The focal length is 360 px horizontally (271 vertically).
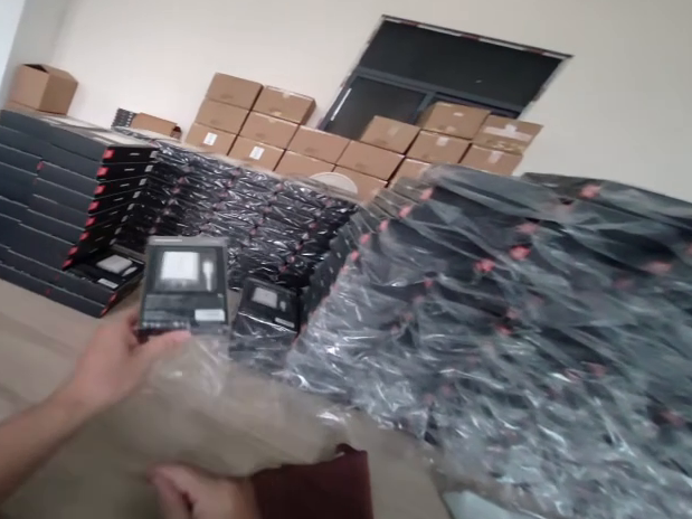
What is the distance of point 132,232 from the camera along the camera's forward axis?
2.378 feet

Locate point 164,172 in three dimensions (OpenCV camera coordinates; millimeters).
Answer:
(-366, -233, 655)

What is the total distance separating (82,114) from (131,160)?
3012 millimetres

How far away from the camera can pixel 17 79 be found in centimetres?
182.3

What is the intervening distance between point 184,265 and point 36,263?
0.893 ft

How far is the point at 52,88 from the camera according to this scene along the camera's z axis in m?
2.00

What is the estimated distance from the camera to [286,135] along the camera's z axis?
2162mm

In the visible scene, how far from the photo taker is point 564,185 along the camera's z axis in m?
0.49

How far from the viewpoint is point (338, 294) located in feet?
1.67

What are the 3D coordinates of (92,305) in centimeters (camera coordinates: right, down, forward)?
(-37.7, 10.5, 48.8)

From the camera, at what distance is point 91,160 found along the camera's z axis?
376 mm

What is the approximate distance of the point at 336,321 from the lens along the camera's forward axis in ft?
1.72

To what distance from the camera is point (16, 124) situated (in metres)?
0.35

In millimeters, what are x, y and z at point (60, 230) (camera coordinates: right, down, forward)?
(-407, -43, 430)
